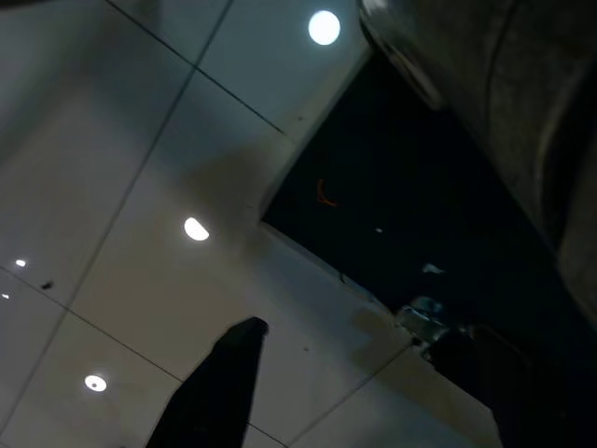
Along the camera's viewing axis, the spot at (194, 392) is 7.7 cm out.
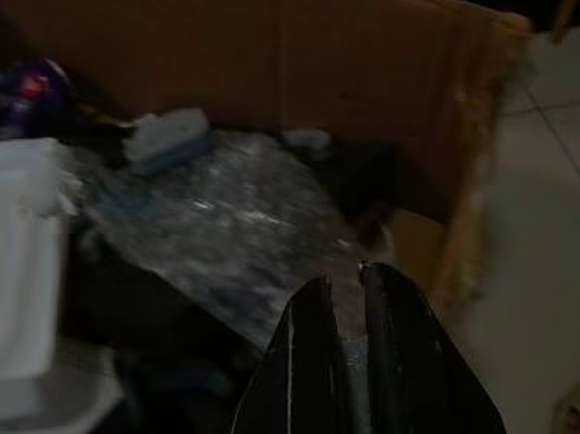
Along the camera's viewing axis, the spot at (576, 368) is 82.6 cm out.
